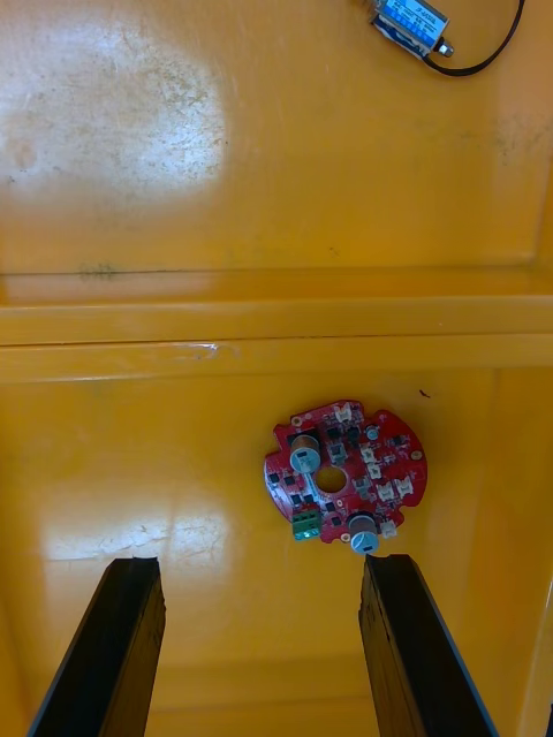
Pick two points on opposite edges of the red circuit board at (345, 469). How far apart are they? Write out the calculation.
Physical size ~ 9.2 cm
Opposite edges: (265, 479), (425, 461)
Apparent size = sqrt((425 - 265)**2 + (479 - 461)**2) = 161 px
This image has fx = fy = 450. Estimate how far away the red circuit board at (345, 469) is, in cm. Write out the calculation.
Distance = focal length * physical size / apparent size = 450 * 9.2 / 161 = 25.7 cm
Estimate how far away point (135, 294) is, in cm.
20.9
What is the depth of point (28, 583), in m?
0.28
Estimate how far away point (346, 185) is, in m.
0.22
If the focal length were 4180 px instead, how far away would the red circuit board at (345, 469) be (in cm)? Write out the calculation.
Distance = focal length * physical size / apparent size = 4180 * 9.2 / 161 = 238.9 cm
